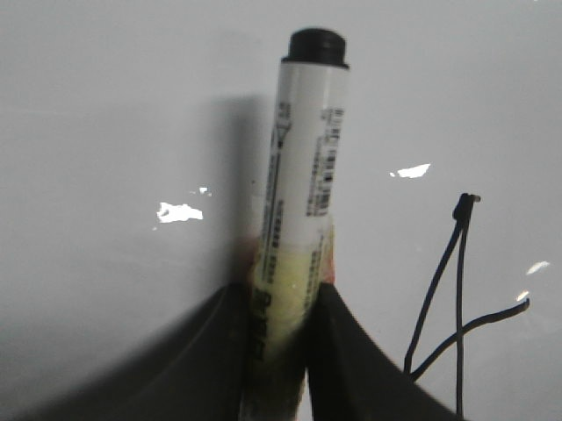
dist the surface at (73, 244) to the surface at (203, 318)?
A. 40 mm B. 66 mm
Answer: A. 40 mm
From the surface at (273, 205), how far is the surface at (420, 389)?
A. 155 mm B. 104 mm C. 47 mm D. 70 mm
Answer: C. 47 mm
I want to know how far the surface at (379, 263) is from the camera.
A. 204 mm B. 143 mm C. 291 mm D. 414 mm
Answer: B. 143 mm
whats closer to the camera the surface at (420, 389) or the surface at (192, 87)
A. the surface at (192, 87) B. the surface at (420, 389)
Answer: B. the surface at (420, 389)
